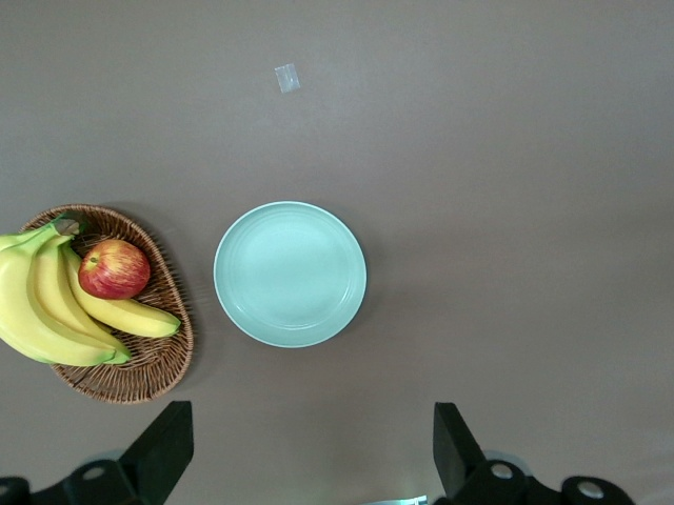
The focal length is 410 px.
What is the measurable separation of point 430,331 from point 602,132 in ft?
1.123

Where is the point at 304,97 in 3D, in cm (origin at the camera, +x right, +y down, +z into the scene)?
(-4.4, -19.8, 50.3)

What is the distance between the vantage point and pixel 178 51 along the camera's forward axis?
1.606 ft

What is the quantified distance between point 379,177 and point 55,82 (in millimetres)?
416

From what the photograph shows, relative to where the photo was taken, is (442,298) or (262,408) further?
(262,408)

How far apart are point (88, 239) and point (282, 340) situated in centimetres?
28.5

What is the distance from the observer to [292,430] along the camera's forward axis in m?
0.611

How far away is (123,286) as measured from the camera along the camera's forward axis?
483 mm

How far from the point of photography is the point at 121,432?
0.609 metres

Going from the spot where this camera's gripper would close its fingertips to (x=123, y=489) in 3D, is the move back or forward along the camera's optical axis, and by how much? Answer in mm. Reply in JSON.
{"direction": "back", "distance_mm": 69}

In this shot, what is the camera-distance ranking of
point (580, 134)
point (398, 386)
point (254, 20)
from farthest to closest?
point (398, 386) > point (580, 134) > point (254, 20)

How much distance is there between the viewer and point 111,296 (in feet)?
1.587

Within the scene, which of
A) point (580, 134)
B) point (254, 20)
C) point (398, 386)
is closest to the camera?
point (254, 20)

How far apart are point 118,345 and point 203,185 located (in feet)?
0.759

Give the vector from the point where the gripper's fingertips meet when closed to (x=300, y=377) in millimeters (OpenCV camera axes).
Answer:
(-47, 112, 426)

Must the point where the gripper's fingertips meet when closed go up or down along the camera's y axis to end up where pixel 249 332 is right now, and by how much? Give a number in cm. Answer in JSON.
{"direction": "down", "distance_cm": 3.9}

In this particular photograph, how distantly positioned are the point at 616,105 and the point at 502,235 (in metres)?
0.210

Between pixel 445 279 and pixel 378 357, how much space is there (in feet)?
0.481

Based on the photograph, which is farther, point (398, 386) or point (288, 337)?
point (398, 386)

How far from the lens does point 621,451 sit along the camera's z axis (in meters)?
0.623

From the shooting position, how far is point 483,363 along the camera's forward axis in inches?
23.16

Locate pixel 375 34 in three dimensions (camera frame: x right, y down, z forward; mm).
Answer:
(42, -268, 487)

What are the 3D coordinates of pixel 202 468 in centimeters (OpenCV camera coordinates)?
(-21.2, 32.7, 62.5)

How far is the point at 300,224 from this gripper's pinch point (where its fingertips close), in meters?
0.386

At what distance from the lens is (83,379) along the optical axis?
557 millimetres

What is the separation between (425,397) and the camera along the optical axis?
1.968 feet

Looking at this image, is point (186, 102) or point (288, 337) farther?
point (288, 337)
